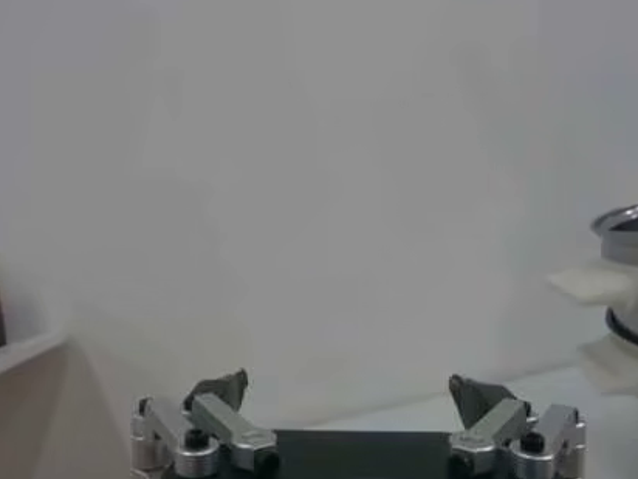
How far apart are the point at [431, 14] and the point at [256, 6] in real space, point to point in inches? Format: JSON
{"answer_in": 8.8}
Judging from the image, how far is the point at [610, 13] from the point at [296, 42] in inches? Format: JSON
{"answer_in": 15.6}
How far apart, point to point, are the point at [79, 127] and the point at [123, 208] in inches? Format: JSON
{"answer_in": 4.8}
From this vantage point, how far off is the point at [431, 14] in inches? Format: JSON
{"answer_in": 25.7}
